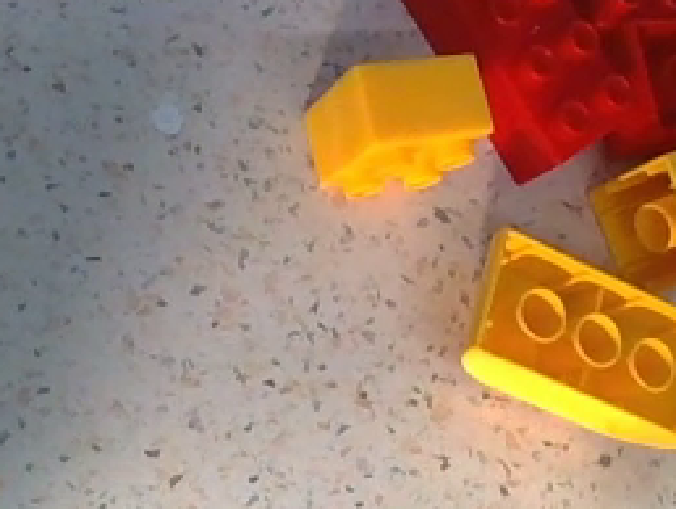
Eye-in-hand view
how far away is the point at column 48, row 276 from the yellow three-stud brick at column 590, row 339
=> 12.6 cm or so.
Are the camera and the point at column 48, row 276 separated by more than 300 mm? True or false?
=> False
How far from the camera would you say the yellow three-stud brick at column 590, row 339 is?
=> Estimated at 24.4 cm.
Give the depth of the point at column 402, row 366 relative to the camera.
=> Depth: 24.5 cm.
